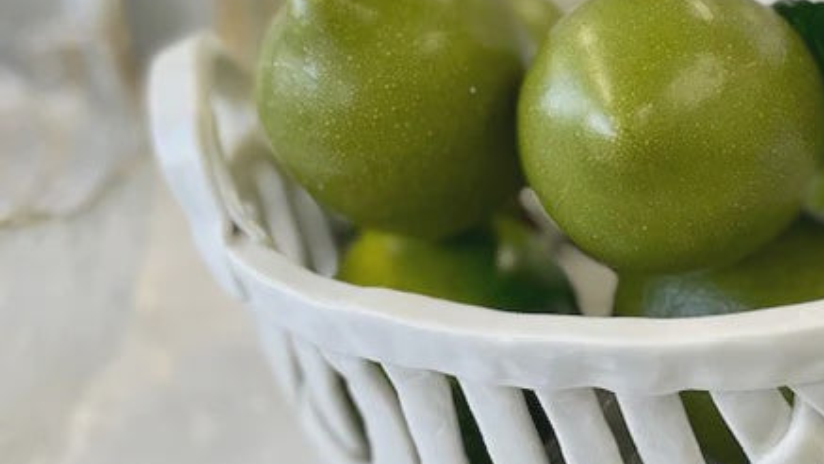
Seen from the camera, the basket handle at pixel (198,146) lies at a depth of 38 cm.
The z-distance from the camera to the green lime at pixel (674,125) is 35 cm.
